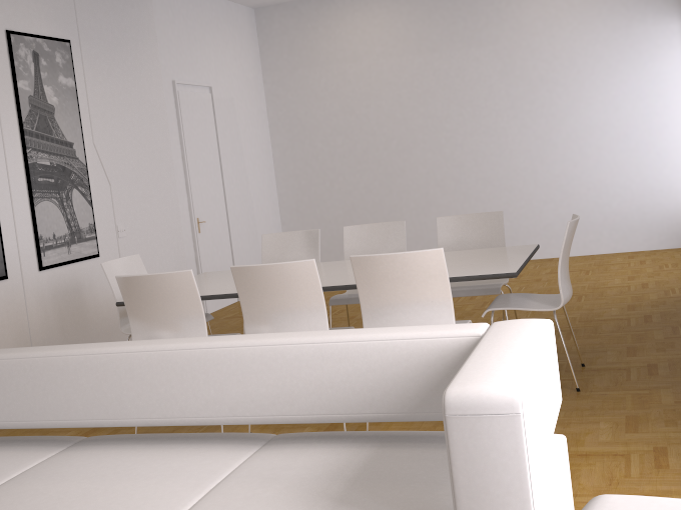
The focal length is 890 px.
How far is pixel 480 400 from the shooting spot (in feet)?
6.47

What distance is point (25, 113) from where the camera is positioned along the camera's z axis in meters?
6.44

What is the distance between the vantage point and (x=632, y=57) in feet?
32.5

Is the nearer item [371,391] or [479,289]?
[371,391]

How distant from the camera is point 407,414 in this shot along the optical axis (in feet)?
8.76

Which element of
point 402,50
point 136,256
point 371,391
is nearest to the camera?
point 371,391

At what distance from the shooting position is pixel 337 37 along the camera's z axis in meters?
10.9

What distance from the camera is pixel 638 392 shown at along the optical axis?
4767 mm

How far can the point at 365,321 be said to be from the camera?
4.54 meters

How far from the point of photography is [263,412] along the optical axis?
282cm

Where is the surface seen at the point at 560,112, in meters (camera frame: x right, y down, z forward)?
(2.52, -1.64, 10.21)

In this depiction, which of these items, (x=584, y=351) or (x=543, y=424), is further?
(x=584, y=351)

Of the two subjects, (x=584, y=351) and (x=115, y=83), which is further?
(x=115, y=83)

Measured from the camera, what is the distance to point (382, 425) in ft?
15.5

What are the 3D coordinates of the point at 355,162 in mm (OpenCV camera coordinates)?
(180, -1157, 11040)

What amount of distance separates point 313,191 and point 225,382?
27.9ft

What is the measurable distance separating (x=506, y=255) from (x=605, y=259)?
15.9ft

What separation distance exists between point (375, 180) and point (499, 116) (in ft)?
5.57

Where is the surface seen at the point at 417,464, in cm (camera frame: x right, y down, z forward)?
(21, 59, 253)

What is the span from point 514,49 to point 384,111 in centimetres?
171

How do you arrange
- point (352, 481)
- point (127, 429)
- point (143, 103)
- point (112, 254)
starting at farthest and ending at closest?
1. point (143, 103)
2. point (112, 254)
3. point (127, 429)
4. point (352, 481)

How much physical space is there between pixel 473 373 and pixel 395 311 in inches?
91.7

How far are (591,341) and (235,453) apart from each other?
3.81 meters
